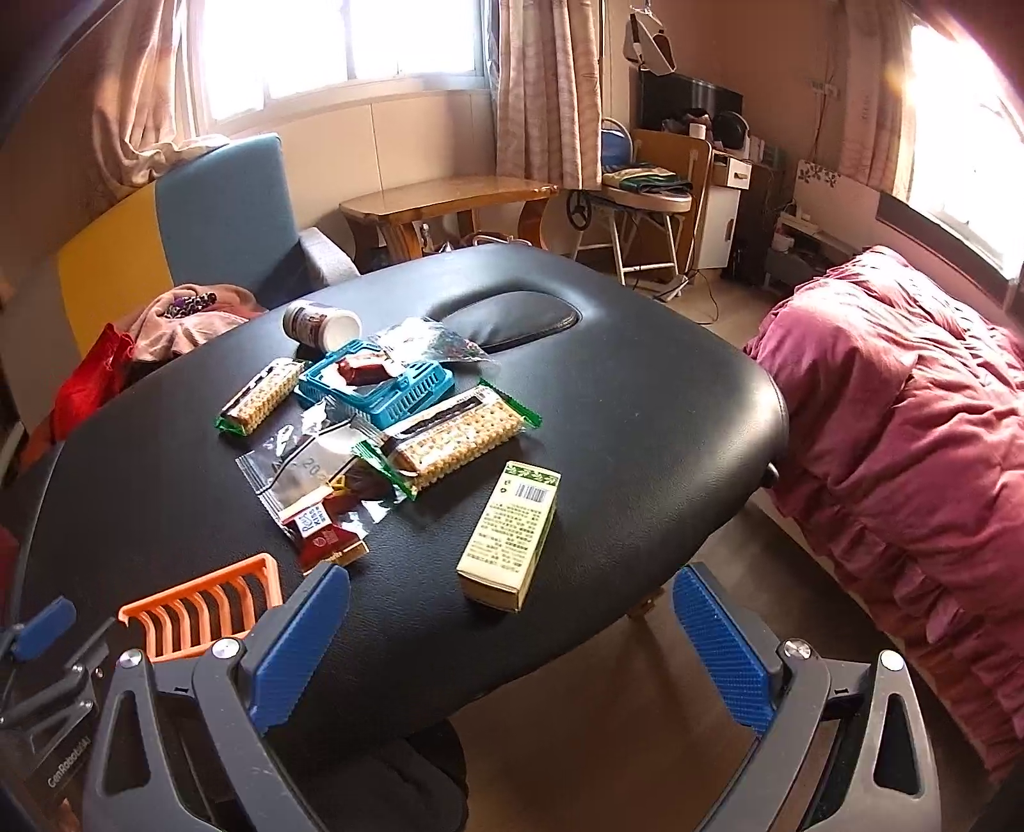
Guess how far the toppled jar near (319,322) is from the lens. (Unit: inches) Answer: 13.4 in
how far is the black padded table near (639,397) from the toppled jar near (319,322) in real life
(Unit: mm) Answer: 307 mm
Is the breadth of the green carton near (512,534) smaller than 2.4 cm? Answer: No
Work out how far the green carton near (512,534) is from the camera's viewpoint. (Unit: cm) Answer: 18.8 cm
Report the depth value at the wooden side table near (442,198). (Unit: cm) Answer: 86.8 cm
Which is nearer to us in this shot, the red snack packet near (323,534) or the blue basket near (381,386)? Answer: The red snack packet
